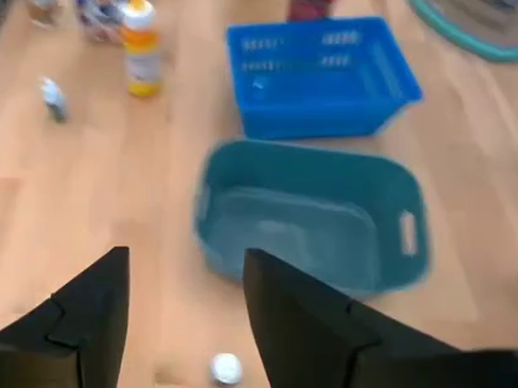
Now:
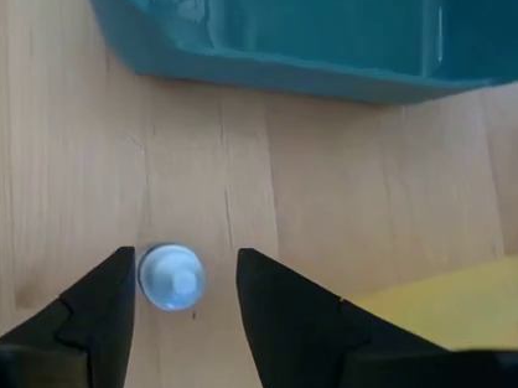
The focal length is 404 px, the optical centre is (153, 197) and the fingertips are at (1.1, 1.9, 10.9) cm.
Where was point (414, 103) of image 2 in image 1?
[364, 300]
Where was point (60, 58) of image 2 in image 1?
[185, 267]
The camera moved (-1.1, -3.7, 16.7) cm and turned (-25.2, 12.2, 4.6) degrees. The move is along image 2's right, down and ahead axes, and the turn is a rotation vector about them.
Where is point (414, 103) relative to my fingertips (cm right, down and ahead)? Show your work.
Match in image 1: (364, 300)
Lens distortion: small
Corrected for the turn = (364, 300) rotated by (25.2, -12.2, -4.6) degrees = (262, 105)
Shift in x = 262 − 414 = -152 px
Pixels from centre = 262 − 153 = 109 px
Depth = (focal length × move right − pixels from centre × move ahead) / shift = (404 × (-1.1) − 109 × 16.7) / (-152) = (-444.4 − 1820.3) / (-152) = -2264.7 / (-152) = 14.9 cm
Right of the camera = (x − centre x) × depth / focal length = (414 − 153) × 14.9 / 404 = 9.6 cm
Down from the camera = (y − centre y) × depth / focal length = (103 − 197) × 14.9 / 404 = -3.5 cm
From the fingertips = (right, down, depth) − fingertips = (9.6, -3.5, 14.9) − (1.1, 1.9, 10.9) = (8.5, -5.4, 4.0) cm
Between the fingers? no
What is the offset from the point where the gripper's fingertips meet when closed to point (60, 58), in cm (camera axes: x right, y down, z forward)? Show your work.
Match in image 1: (185, 267)
Lens distortion: small, but there's too little parallax to triangulate reliably
Depth ≈ 14.7 cm
Right of the camera = (x − centre x) × depth / focal length = (60 − 153) × 14.7 / 404 = -3.4 cm
Down from the camera = (y − centre y) × depth / focal length = (58 − 197) × 14.7 / 404 = -5.1 cm
From the fingertips = (right, down, depth) − fingertips = (-3.4, -5.1, 14.7) − (1.1, 1.9, 10.9) = (-4.5, -7.0, 3.8) cm
Between the fingers? no
